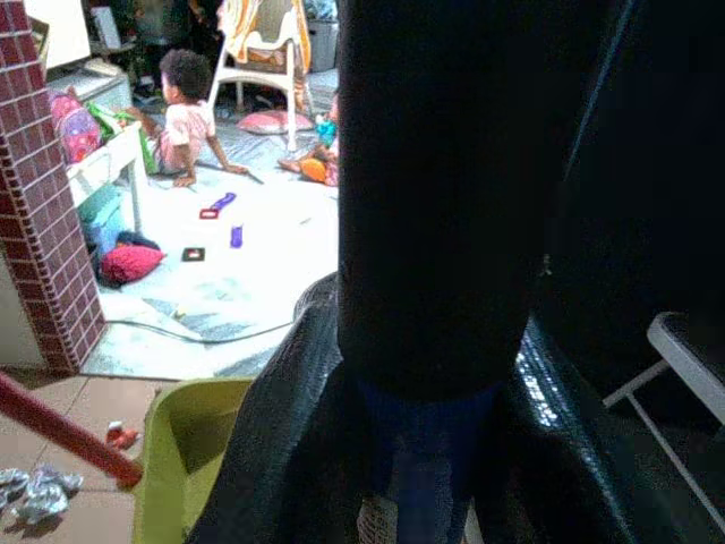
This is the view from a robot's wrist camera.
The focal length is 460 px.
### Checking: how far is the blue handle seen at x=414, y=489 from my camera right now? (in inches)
about 2.7 in

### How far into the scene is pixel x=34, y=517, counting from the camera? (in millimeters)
about 788 mm

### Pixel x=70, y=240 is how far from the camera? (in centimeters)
about 98.2 cm

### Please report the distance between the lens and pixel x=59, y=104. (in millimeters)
about 1076 mm

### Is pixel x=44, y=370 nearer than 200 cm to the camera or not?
yes

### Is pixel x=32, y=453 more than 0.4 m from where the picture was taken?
yes

